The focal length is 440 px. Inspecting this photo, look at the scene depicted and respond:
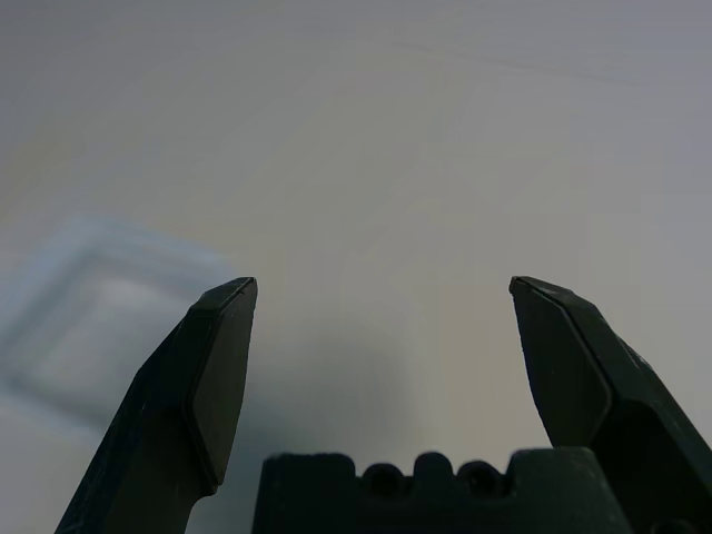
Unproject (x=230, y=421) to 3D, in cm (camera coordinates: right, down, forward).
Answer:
(-2.8, 3.6, 10.2)

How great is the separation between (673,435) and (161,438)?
0.085 meters

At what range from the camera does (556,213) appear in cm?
30.3

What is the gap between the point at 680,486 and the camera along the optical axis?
0.219ft

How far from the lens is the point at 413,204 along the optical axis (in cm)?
31.5

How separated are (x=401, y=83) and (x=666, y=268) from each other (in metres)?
0.282

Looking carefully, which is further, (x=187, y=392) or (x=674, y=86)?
(x=674, y=86)

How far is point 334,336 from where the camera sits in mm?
247

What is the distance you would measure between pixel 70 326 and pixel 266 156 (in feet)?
0.625

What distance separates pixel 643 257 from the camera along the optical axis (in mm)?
275

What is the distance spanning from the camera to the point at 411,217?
12.05 inches

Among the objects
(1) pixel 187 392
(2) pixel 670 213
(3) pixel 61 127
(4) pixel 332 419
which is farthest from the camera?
(3) pixel 61 127

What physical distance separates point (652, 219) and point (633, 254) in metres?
0.039

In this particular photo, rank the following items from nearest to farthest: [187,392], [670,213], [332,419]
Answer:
[187,392] → [332,419] → [670,213]

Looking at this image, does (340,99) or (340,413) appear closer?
(340,413)

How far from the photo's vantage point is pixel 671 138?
35.3 cm

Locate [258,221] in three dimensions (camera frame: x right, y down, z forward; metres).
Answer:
(-0.064, -0.032, 0.310)

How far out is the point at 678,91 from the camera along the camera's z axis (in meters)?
0.399

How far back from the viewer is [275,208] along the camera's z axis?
319mm

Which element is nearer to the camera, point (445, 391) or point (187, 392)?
point (187, 392)

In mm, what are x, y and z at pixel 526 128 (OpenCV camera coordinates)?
(151, -118, 370)

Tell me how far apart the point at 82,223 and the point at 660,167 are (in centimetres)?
43.6

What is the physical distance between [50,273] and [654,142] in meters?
0.463
